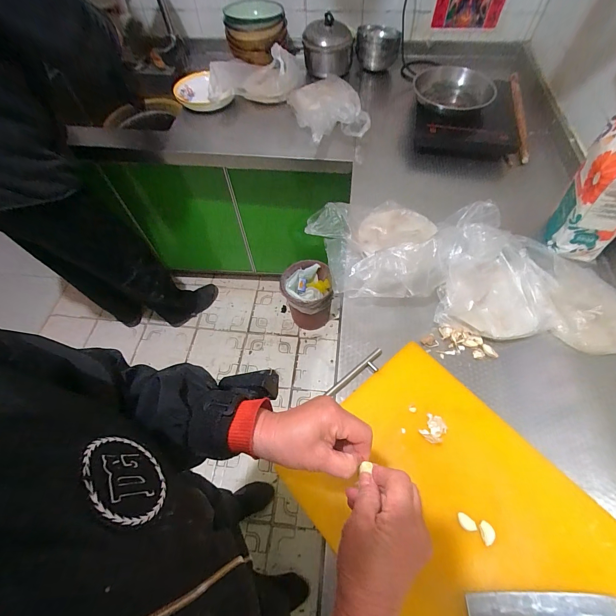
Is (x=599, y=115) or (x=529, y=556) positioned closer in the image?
(x=529, y=556)

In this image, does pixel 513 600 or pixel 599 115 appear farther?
pixel 599 115

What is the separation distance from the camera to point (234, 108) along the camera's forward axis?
1099 millimetres

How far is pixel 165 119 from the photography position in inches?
49.80

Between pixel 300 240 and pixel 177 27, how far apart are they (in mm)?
1062

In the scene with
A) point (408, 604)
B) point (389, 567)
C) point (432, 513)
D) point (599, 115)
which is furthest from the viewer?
point (599, 115)

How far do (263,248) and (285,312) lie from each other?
312 millimetres

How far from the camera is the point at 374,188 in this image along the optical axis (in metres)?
0.991

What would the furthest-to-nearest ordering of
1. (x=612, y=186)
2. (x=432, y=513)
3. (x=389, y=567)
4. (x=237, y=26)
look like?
(x=237, y=26) → (x=612, y=186) → (x=432, y=513) → (x=389, y=567)

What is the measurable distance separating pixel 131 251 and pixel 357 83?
38.05 inches

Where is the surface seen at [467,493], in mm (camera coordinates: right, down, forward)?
(242, 282, 465)

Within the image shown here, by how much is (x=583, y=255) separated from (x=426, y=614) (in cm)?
72.7

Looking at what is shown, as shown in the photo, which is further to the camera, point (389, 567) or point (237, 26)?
point (237, 26)

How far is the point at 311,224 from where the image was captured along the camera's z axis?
2.274 feet

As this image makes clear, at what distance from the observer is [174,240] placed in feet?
4.821

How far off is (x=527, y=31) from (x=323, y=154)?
0.844 metres

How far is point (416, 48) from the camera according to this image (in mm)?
1166

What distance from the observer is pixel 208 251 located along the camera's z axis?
1493 mm

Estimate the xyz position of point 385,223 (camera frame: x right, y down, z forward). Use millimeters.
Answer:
(186, -200, 762)

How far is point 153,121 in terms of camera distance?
4.126 feet

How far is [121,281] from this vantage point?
1.098 meters

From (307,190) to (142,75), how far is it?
39.04 inches

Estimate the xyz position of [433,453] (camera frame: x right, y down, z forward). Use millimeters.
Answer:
(201, 232, 493)
